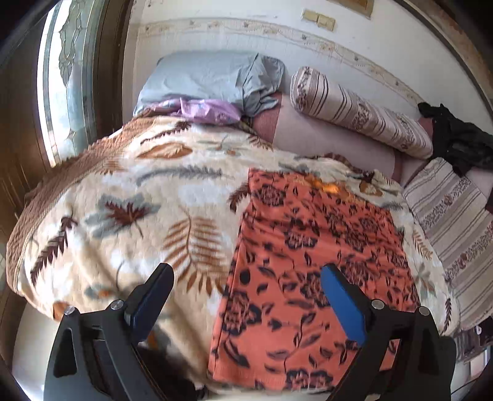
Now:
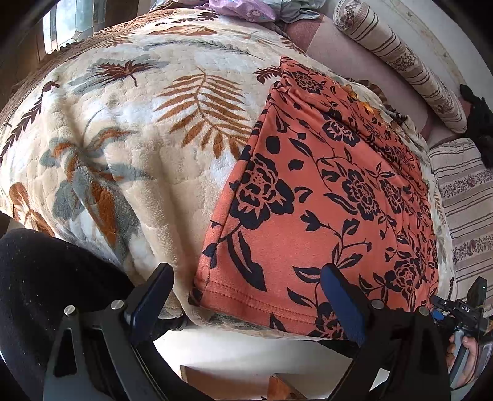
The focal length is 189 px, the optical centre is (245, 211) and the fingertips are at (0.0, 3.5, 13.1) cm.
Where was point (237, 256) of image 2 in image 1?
[230, 351]
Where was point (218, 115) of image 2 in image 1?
[205, 262]
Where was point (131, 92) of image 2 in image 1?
[140, 243]
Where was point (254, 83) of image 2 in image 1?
[228, 215]
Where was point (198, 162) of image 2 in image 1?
[199, 301]
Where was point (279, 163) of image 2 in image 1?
[250, 291]
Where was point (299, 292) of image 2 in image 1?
[272, 367]
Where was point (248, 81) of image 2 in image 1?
[223, 214]
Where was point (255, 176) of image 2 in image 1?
[234, 304]
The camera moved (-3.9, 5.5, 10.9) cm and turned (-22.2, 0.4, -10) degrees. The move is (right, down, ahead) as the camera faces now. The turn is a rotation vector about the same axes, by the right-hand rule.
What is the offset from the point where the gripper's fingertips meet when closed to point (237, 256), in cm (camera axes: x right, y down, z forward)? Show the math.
Match in image 1: (230, 351)
Lens distortion: too large to triangulate
Depth ≈ 13.2 cm
Right of the camera = (x - centre x) * depth / focal length = (237 - 245) * 13.2 / 189 = -0.6 cm
Down from the camera = (y - centre y) * depth / focal length = (256 - 211) * 13.2 / 189 = 3.1 cm
Offset = (right, down, depth) - fingertips = (-0.6, 3.1, 13.2) - (0.0, 3.5, 13.1) = (-0.6, -0.4, 0.1) cm
Between the fingers? yes
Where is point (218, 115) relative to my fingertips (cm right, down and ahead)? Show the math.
Match in image 1: (205, 262)
Lens distortion: too large to triangulate
Depth ≈ 17.6 cm
Right of the camera ≈ -2.8 cm
Down from the camera ≈ -9.9 cm
Offset = (right, down, depth) - fingertips = (-2.8, -9.9, 17.6) - (0.0, 3.5, 13.1) = (-2.8, -13.4, 4.5) cm
Between the fingers? no
